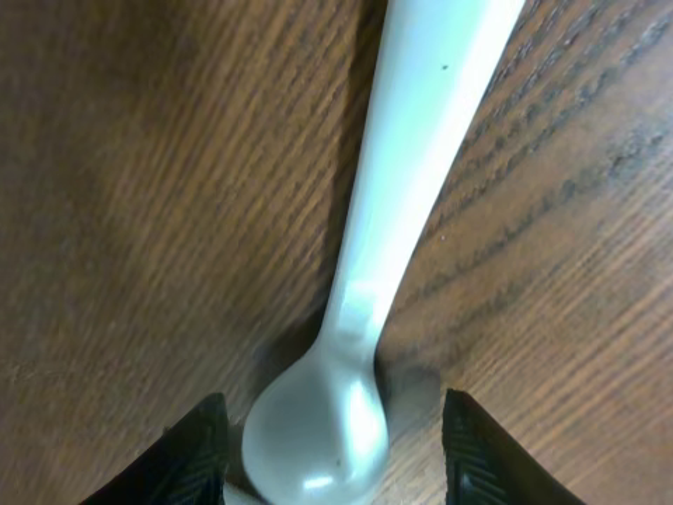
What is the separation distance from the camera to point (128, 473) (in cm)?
6.2

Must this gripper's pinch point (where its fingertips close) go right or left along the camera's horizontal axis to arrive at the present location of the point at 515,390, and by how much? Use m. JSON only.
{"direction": "right", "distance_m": 0.041}

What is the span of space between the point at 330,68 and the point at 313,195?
2.4 centimetres

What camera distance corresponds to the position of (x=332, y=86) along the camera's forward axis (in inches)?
3.25

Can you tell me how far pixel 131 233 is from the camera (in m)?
0.100

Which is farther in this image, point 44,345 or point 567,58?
point 44,345

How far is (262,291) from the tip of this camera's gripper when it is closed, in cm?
3.0

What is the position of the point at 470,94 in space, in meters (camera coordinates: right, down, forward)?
(0.023, -0.027, 0.078)

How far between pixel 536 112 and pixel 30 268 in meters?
0.116

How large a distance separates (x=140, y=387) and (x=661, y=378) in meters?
0.118

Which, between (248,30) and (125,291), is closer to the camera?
(248,30)

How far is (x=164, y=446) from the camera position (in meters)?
0.070

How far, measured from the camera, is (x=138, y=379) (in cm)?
11.4

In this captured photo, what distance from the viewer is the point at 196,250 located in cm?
9.9

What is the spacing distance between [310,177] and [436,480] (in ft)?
0.257

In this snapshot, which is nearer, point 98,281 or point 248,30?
point 248,30

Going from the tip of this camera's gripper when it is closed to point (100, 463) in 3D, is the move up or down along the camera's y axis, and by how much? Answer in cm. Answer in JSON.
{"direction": "down", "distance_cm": 2.6}

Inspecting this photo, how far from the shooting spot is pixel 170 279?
102 millimetres

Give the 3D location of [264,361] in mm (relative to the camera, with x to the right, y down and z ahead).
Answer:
(-17, 25, 106)

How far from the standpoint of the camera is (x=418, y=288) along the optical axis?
9.4 cm

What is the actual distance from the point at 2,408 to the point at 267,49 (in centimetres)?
12.5

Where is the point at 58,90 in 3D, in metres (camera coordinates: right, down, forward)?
(-0.057, -0.033, 0.091)

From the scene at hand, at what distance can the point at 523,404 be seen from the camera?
9.9cm

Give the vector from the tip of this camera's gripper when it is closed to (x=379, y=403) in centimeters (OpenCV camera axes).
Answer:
(1.2, -0.1, 0.8)

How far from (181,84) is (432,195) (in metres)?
0.053
